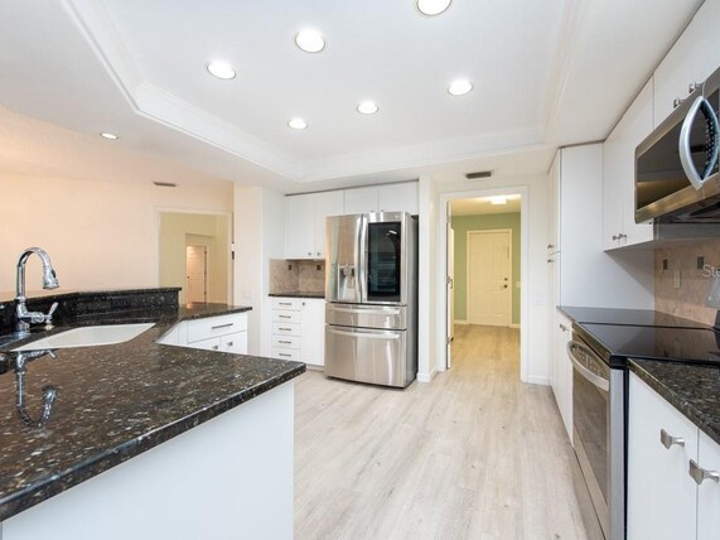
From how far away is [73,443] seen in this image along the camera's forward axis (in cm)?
59

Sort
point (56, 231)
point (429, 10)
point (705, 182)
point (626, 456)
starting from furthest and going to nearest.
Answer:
1. point (56, 231)
2. point (429, 10)
3. point (626, 456)
4. point (705, 182)

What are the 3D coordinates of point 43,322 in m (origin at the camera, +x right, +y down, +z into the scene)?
(-1.78, 0.29, 1.97)

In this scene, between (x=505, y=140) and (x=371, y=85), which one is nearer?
(x=371, y=85)

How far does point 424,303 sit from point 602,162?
1904 mm

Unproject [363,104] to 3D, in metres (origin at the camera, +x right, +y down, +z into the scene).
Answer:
(0.03, -1.19, 2.39)

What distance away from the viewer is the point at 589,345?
4.91ft

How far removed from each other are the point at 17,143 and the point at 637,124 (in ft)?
16.3

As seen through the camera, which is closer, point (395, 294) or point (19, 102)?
point (19, 102)

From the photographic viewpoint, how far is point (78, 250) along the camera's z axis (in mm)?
4519

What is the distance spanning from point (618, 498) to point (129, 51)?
3.05 metres

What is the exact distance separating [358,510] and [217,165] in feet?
9.79

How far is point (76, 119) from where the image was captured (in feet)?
7.43

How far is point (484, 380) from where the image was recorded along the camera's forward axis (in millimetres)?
3514

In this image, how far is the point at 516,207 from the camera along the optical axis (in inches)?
237

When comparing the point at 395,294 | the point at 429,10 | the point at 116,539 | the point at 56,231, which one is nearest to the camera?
the point at 116,539

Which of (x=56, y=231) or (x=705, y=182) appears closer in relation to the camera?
(x=705, y=182)

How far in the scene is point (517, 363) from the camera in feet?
13.4

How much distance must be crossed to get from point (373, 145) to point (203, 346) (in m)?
2.25

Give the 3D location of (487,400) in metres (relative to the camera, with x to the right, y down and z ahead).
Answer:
(1.16, 1.17, 2.97)

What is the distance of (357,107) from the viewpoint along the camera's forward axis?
8.05 feet

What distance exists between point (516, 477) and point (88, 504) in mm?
2050

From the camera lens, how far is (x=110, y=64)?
174 centimetres
